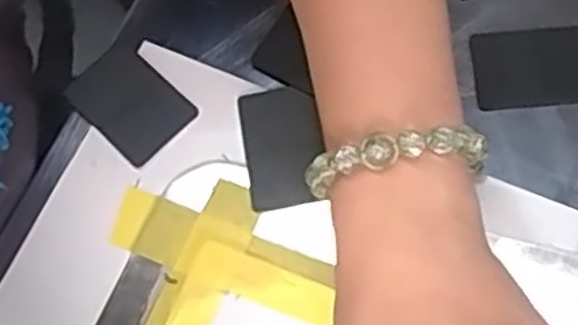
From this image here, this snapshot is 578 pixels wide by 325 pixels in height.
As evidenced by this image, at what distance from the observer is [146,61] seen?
1.135ft

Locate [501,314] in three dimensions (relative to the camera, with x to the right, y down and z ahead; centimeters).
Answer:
(7.0, 5.0, 25.5)

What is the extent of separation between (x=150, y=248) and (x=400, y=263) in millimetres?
113

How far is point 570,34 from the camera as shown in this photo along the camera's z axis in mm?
321

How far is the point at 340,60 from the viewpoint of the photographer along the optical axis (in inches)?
10.67

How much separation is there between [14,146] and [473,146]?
17.8 centimetres

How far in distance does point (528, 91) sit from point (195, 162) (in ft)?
0.472

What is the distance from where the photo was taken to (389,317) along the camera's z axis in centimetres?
25.3

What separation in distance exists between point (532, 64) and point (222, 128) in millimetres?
135

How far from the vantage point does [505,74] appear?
1.056 ft

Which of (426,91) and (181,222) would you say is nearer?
(426,91)

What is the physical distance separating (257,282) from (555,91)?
0.145 m

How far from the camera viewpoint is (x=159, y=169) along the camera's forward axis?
33.3 cm

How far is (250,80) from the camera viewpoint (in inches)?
13.32

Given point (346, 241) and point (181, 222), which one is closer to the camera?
point (346, 241)

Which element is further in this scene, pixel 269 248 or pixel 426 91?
pixel 269 248

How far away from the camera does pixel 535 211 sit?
11.93 inches

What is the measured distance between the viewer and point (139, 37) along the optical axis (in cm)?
35.0

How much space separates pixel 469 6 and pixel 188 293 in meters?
0.169

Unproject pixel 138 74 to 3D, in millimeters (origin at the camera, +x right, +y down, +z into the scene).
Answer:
(-65, -39, 345)

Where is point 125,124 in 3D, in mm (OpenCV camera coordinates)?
(-69, -17, 338)
